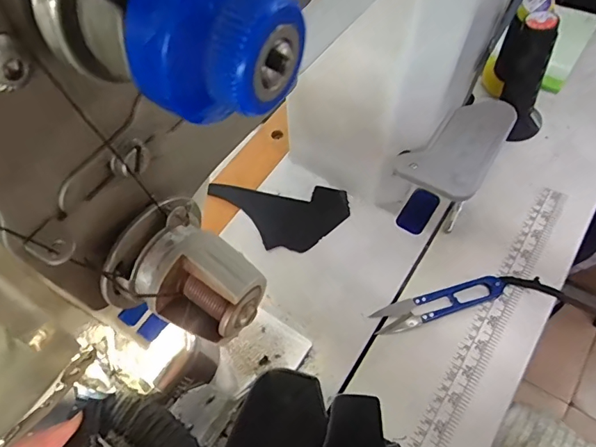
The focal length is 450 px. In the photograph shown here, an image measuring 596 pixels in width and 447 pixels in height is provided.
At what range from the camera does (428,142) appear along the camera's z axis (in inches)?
15.48

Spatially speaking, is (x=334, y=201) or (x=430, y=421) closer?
(x=430, y=421)

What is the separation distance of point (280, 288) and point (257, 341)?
5.5 centimetres

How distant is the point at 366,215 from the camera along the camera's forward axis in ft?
1.537

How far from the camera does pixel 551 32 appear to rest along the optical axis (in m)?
0.411

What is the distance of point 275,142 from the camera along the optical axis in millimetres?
522

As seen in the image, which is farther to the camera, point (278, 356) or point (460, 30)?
point (278, 356)

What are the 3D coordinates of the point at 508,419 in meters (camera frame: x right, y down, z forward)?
(0.263, 0.246, 0.560)

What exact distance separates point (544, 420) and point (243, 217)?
452mm

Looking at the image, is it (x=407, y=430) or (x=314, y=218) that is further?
(x=314, y=218)

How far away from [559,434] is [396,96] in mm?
466

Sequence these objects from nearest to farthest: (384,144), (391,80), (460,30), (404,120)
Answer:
(460,30), (391,80), (404,120), (384,144)

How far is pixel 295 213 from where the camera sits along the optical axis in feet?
1.526

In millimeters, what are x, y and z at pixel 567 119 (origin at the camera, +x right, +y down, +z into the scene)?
(312, -121, 515)

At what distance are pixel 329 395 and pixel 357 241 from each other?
15.4cm

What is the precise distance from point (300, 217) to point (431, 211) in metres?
0.131

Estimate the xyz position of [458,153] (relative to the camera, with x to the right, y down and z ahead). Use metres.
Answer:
(0.138, -0.060, 0.384)

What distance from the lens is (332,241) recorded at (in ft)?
1.482

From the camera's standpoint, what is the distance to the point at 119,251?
93mm

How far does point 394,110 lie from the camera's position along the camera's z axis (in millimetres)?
340

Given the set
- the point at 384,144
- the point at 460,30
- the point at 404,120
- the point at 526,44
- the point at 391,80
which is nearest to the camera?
the point at 460,30

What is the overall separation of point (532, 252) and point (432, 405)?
7.02 inches

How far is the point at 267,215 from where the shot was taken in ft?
1.519
